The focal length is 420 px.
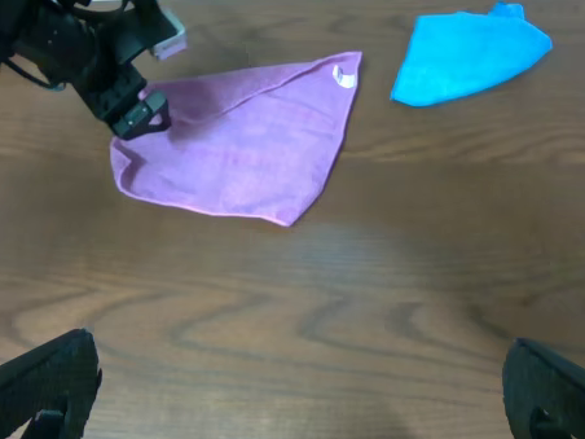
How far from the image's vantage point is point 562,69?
568mm

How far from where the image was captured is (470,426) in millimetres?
372

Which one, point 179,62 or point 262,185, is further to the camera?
point 179,62

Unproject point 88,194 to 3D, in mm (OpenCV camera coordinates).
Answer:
(-259, -31, 534)

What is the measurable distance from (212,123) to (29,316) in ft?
1.04

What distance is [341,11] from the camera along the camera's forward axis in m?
0.67

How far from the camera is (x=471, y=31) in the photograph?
57.9 centimetres

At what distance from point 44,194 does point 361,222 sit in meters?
0.40

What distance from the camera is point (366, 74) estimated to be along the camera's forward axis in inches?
23.39

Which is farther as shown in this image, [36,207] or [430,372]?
[36,207]

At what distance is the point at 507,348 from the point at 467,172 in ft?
0.68

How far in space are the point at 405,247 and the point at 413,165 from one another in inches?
4.46

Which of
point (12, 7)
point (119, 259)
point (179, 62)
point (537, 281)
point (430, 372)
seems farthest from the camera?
point (179, 62)

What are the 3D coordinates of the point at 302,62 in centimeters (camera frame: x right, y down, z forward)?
(1.5, -23.1, 61.6)

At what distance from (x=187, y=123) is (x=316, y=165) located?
0.627ft

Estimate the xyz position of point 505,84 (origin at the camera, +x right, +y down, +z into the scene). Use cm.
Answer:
(29.0, -18.3, 56.2)

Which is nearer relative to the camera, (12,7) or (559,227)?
(12,7)

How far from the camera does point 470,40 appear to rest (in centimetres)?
57.0

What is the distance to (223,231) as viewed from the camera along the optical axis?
49.2cm

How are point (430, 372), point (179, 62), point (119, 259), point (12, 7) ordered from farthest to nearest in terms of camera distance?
point (179, 62)
point (119, 259)
point (430, 372)
point (12, 7)

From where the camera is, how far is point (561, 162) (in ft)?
1.63

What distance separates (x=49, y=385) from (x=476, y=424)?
393 mm

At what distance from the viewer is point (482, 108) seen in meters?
0.55
